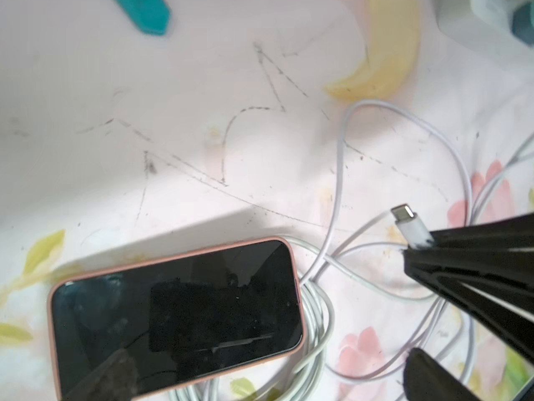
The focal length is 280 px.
Relative to my fingers, the phone at pixel (176, 308) is on my left.
Only counting the approach direction, the phone at pixel (176, 308) is forward of the fingertip plane by 66 mm.
